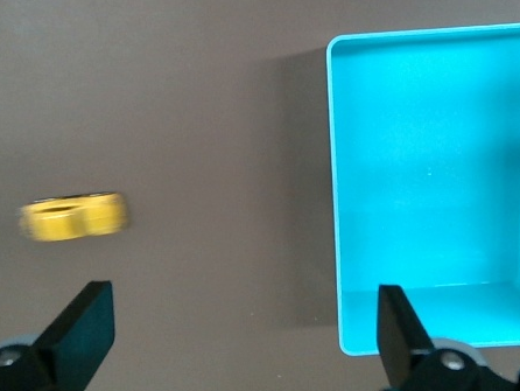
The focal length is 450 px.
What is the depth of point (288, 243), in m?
0.536
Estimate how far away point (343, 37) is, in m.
0.416
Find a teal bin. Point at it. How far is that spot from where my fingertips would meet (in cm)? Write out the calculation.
Where the fingertips would meet: pixel (249, 294), depth ≈ 16.4 cm
Teal bin: pixel (461, 125), depth ≈ 50.8 cm
Forward = object depth − fingertip depth = 50.8 − 16.4 = 34.4 cm
Right of the fingertips ≈ 21.6 cm
Down from the fingertips ≈ -6.5 cm
Straight-line distance = √(forward² + right² + down²) = √(34.4² + 21.6² + (-6.5)²) = 41.1 cm
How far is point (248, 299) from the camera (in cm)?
55.1
